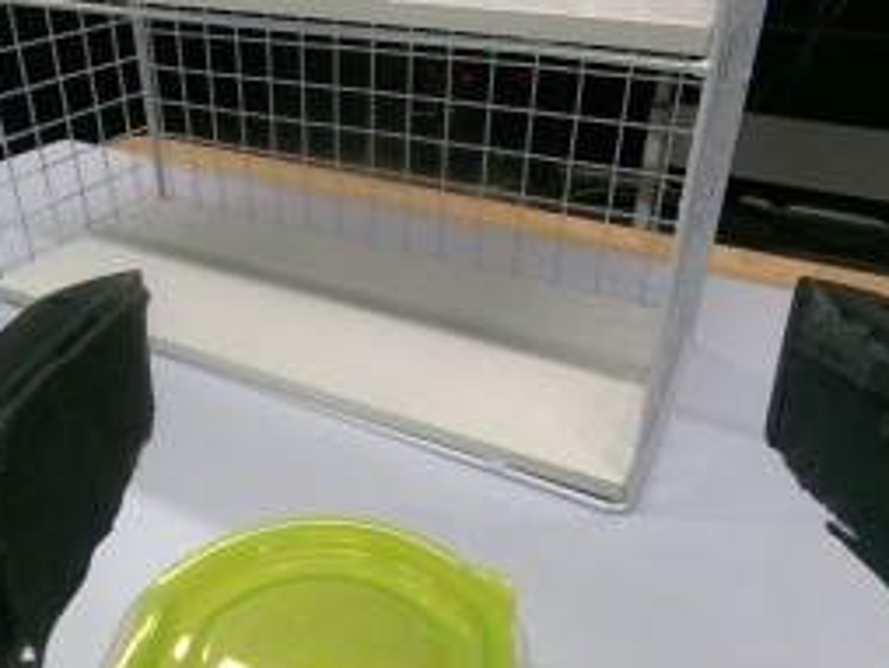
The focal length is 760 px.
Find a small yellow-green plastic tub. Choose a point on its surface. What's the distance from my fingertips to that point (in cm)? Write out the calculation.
Where the fingertips would meet: at (444, 323), depth: about 11.2 cm
Small yellow-green plastic tub: at (320, 613), depth: about 21.0 cm
Forward = object depth - fingertip depth = 21.0 - 11.2 = 9.8 cm
Right of the fingertips: about -2.6 cm
Down from the fingertips: about 8.6 cm
Straight-line distance = sqrt(forward^2 + right^2 + down^2) = sqrt(9.8^2 + (-2.6)^2 + 8.6^2) = 13.3 cm
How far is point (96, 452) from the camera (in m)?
0.081
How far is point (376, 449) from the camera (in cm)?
35.5
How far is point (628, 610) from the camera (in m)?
0.277
